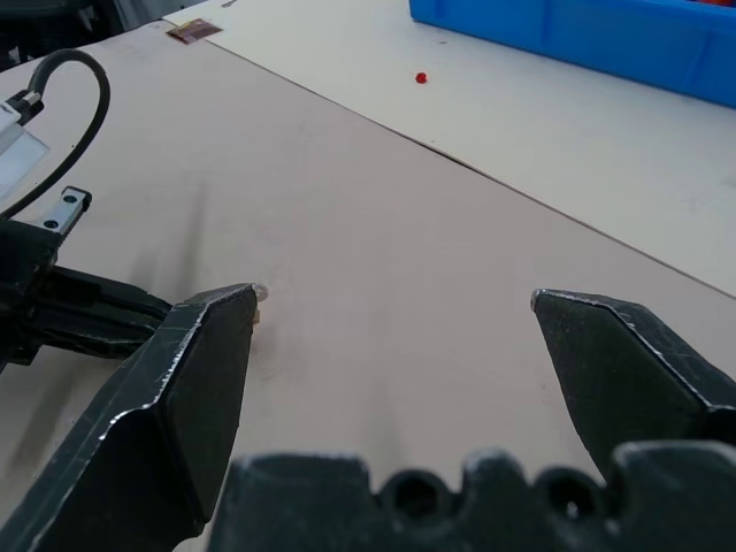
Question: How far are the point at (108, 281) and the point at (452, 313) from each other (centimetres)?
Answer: 16.0 cm

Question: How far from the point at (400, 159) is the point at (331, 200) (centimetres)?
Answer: 6.0 cm

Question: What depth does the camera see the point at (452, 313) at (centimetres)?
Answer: 21.9 cm

